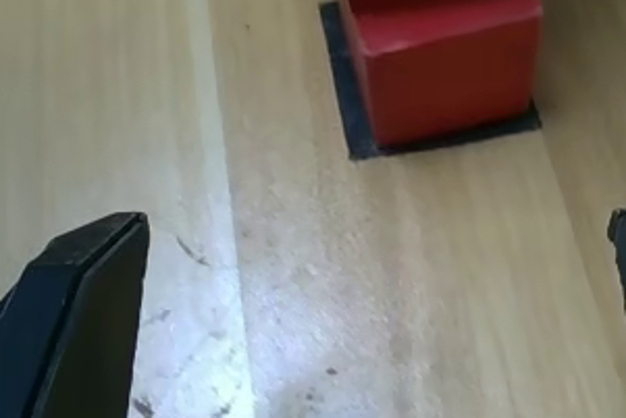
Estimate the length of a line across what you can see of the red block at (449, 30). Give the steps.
Actual size ≈ 4.2 cm
Edge pixels: (354, 58), (540, 5)
Size in the image = √((540 − 354)² + (58 − 5)²) = 193 px
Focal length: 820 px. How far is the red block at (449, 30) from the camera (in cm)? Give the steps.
Distance = focal length × actual size ÷ size in the image = 820 × 4.2 ÷ 193 = 17.8 cm
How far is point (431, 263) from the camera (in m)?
0.192
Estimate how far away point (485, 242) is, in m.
0.192
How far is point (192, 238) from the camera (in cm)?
20.3
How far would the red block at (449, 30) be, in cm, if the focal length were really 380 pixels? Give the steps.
Distance = focal length × actual size ÷ size in the image = 380 × 4.2 ÷ 193 = 8.3 cm
